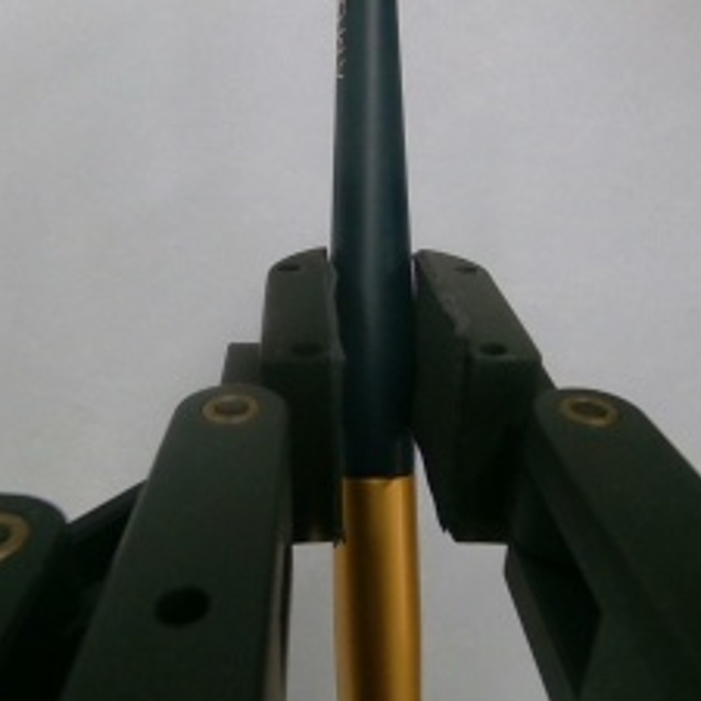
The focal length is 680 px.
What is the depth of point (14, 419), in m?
0.175
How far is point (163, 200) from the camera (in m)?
0.194
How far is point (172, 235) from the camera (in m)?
0.193
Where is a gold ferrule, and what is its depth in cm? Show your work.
Position in the image: (375, 568)
Edges: (338, 612), (419, 612)
Size in the image = 419 - 338 = 81 px
True size ≈ 1.2 cm
Distance from the camera = focal length · true size / size in the image = 680 · 1.2 / 81 = 10.1 cm
